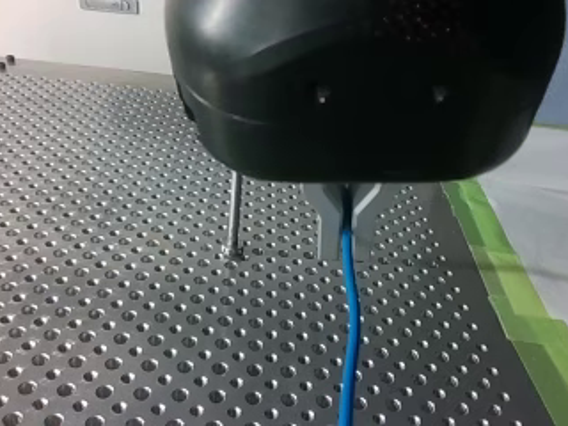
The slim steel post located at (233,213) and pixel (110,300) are 0.103 metres apart.
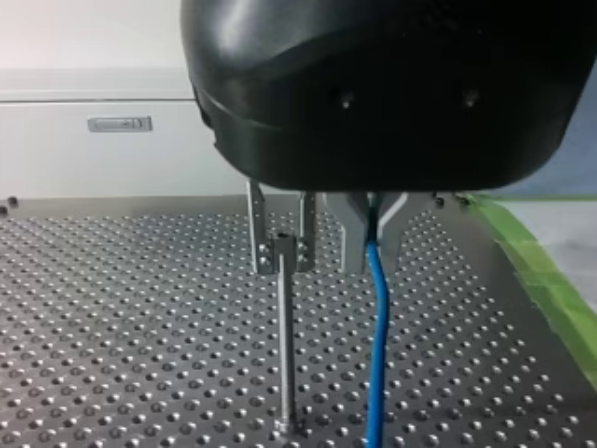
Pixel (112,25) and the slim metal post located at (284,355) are 1.173 metres apart.
